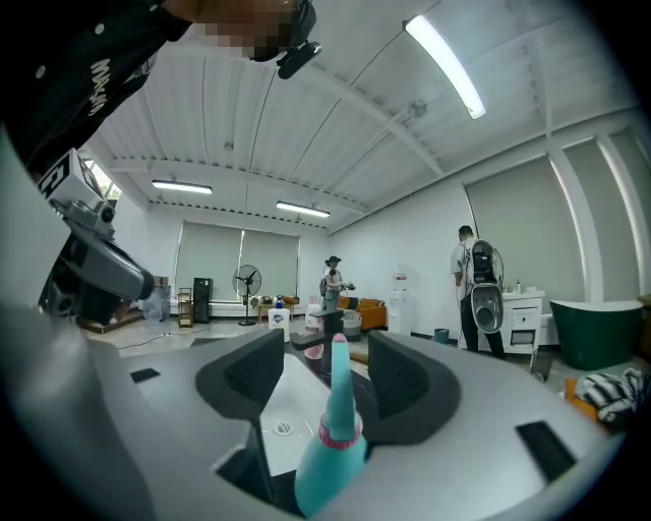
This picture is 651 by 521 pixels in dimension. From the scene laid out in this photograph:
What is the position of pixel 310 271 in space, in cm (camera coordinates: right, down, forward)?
(-48.6, 41.7, 463.1)

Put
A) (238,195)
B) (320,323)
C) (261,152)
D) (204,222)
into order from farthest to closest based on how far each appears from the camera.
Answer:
(204,222) > (238,195) > (261,152) > (320,323)

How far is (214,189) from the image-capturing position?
2618mm

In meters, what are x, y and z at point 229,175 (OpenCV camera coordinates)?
(-1.623, -1.370, 2.118)

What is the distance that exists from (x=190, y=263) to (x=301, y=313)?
10.986ft

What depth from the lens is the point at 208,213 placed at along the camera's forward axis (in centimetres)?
340.0

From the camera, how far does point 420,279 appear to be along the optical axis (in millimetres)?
2402

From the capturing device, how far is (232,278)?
145.25 inches

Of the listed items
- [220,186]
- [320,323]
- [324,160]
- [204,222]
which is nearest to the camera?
[320,323]

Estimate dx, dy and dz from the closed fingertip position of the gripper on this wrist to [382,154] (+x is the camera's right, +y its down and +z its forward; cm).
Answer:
(84.4, -159.2, 183.7)

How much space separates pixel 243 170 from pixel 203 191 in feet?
2.619

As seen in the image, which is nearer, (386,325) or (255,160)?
(255,160)

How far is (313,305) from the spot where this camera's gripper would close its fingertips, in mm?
411

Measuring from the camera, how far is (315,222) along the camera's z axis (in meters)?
4.588

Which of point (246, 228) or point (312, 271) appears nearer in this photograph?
point (246, 228)

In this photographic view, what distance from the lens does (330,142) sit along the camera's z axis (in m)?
1.799

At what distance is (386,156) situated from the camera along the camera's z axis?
1979mm

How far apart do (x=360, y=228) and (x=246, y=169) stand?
9.401 feet

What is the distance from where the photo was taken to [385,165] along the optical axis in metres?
2.182

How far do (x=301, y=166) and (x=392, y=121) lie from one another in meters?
1.502

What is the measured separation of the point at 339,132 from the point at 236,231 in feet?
11.957

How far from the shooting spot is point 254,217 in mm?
4104

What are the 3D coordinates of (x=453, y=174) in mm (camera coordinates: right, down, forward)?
(2117, -1392, 1934)

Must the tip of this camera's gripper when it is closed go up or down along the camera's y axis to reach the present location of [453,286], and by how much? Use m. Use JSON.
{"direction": "down", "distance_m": 0.385}

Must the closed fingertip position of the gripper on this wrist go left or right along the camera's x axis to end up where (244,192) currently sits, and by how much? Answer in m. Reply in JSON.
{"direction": "left", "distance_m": 1.733}

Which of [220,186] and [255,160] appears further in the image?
[220,186]

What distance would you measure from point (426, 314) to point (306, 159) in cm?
317.5
